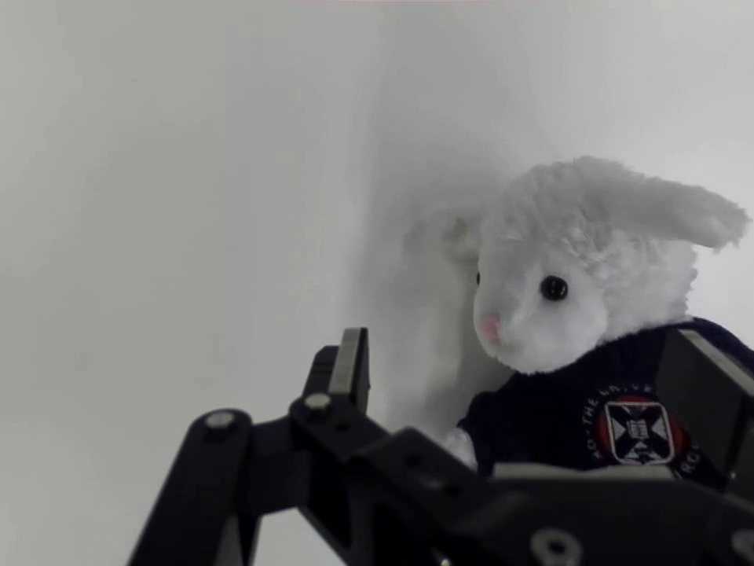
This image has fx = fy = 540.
Q1. In a swap of the long ear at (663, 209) and the pink nose, is the pink nose's trip across the image toward the left or right?
A) left B) right
A1. B

Q2. Is the claim 'the black eye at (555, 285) is not on the right side of the photo' correct?
A) yes B) no
A2. B

Q3. Suppose the picture is rotated 270 degrees counterclockwise. Is the long ear then in the top or bottom half?
A) bottom B) top
A3. A

